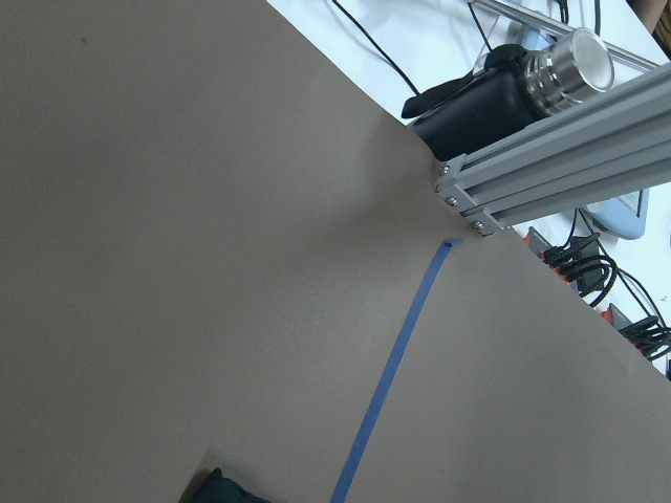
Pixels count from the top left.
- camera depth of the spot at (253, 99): 33 cm.
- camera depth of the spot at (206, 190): 30 cm.
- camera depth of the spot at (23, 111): 26 cm.
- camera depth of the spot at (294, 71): 35 cm.
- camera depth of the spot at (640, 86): 27 cm.
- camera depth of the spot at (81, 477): 24 cm.
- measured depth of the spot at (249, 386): 29 cm.
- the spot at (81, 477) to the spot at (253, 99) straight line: 24 cm.
